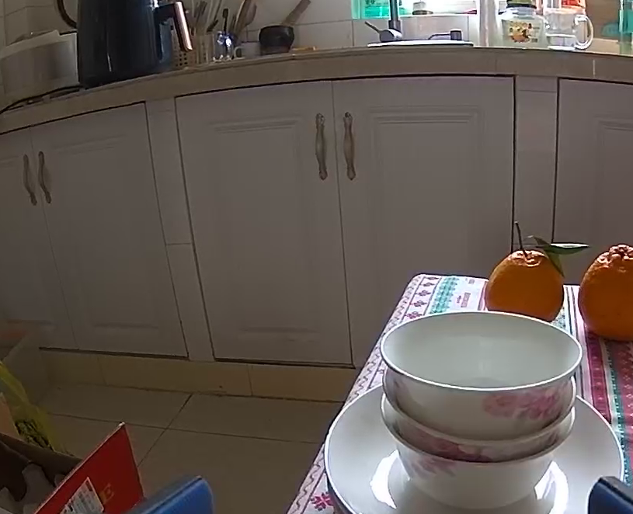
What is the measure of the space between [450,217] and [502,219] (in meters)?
0.109

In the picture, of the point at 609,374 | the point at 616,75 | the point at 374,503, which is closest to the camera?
the point at 374,503

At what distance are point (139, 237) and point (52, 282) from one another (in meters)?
0.368

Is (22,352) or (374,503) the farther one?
(22,352)

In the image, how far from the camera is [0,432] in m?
0.906

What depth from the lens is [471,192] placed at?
1.173 meters

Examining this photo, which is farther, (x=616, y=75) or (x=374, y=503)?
(x=616, y=75)

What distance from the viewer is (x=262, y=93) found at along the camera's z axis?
4.011 feet

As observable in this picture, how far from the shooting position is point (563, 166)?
1.098 metres

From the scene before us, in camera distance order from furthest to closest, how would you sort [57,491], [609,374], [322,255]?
[322,255] → [57,491] → [609,374]

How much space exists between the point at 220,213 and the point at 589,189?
32.37 inches

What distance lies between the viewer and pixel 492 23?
4.671 ft

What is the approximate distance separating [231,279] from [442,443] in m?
1.168

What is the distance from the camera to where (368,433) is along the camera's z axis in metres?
0.359

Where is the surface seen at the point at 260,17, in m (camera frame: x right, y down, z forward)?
(-0.184, -0.723, 1.638)

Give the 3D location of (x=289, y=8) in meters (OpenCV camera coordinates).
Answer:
(-0.099, -0.742, 1.612)

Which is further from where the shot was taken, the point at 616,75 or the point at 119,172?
the point at 119,172

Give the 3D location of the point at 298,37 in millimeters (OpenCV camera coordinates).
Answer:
(-68, -651, 1632)

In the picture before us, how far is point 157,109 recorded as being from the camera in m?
1.302

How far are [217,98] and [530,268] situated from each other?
924 millimetres

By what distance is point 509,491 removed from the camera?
0.915 ft

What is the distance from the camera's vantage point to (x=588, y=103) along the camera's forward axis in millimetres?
1038

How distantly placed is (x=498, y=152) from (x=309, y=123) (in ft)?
1.304
